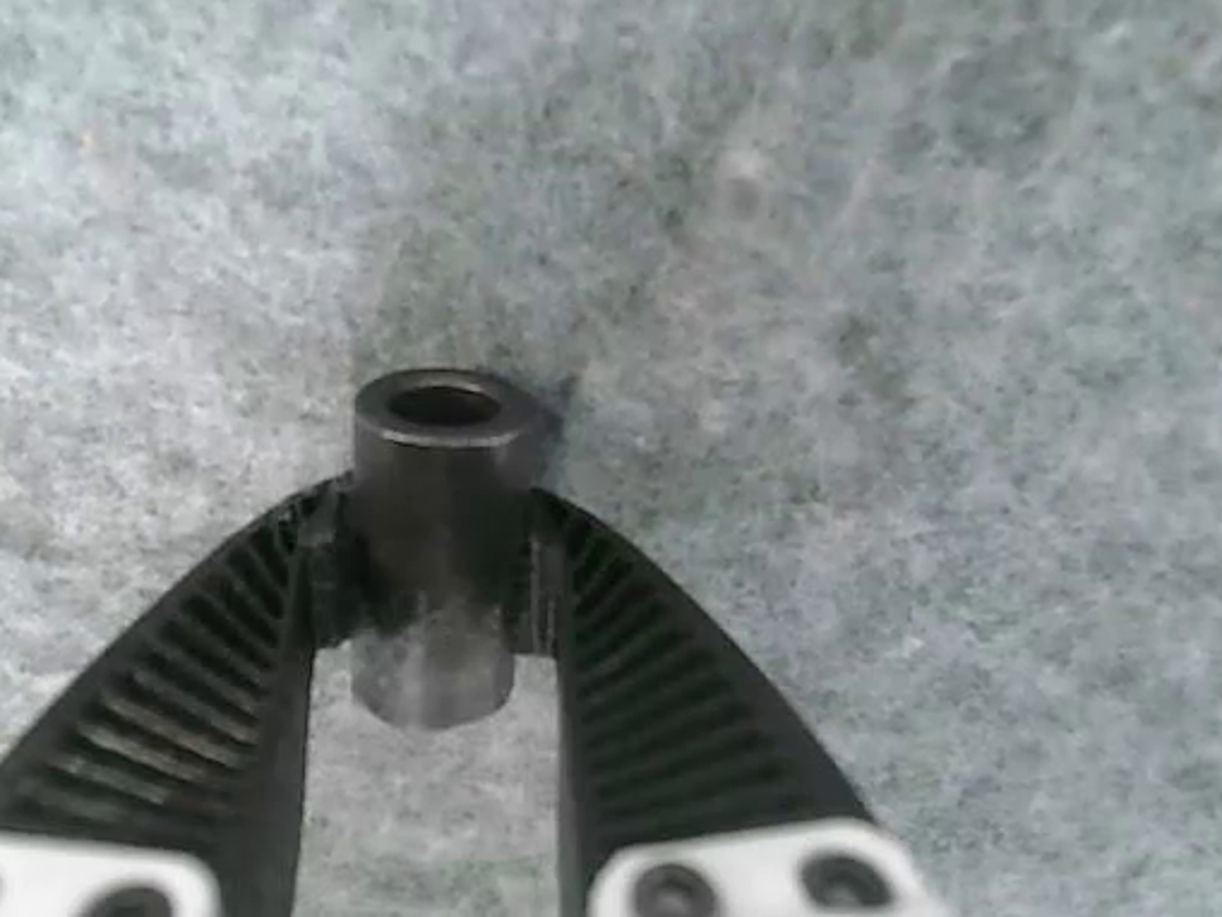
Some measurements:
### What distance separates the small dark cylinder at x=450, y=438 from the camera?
4.0 inches

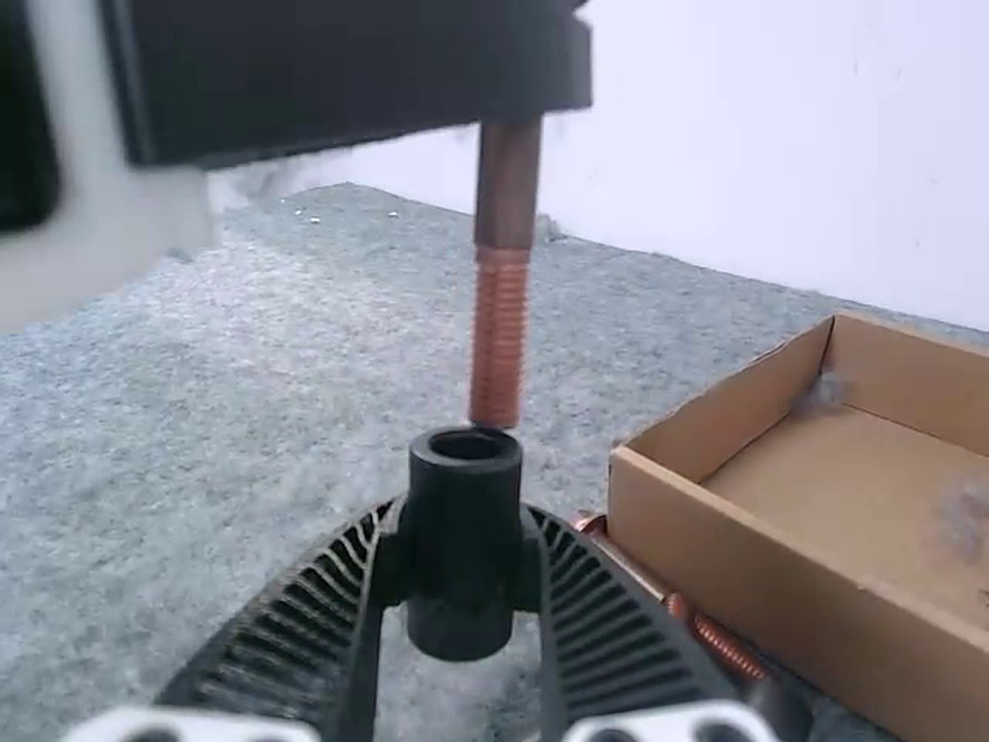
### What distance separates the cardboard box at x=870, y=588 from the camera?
6.3 inches

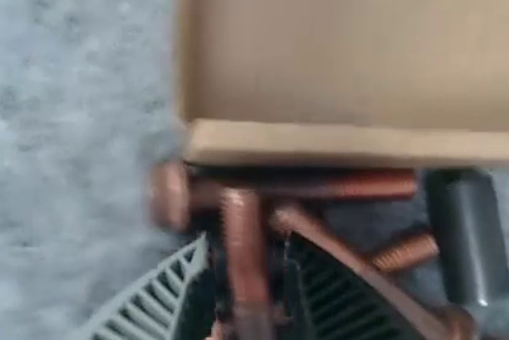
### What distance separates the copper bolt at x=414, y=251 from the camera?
5.6 inches

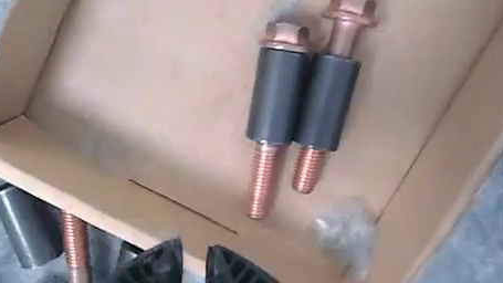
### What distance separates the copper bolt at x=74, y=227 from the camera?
7.5 inches

